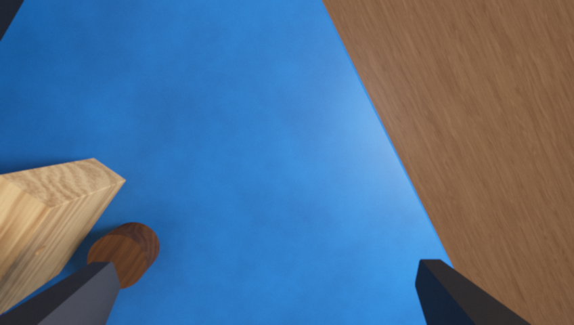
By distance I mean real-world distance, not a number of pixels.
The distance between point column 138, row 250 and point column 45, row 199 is 7.3 centimetres.
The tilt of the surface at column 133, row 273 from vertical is 90°.
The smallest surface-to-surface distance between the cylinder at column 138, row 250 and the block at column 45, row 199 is 1.4 centimetres.
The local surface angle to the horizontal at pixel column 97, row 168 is 90°.
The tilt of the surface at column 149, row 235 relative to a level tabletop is 90°.
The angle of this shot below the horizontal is 83°.
